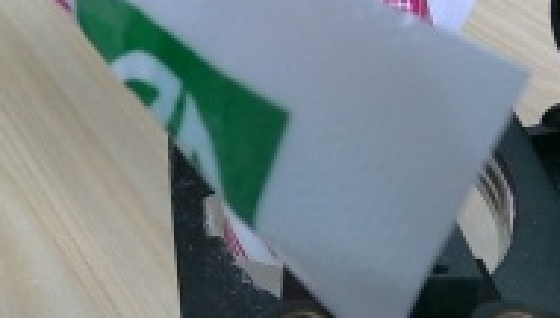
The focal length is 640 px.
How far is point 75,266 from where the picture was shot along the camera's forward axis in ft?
0.699

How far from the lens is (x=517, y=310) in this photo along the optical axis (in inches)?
2.91

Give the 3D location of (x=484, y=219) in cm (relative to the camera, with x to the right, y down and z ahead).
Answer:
(4.1, 1.2, 12.5)

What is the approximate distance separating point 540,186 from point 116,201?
6.06 inches

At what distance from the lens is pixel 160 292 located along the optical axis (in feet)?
0.669

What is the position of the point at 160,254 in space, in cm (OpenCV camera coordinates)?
(-3.9, 3.2, 21.4)

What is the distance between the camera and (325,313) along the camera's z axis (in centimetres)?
7.8

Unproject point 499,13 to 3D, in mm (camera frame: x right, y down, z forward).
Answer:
(101, -67, 291)

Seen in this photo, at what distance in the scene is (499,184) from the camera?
0.125 meters

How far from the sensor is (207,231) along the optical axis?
0.119 m

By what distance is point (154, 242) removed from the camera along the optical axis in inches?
8.53

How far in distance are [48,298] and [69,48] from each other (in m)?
0.126

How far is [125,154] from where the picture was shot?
245 millimetres

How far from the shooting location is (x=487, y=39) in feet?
0.917
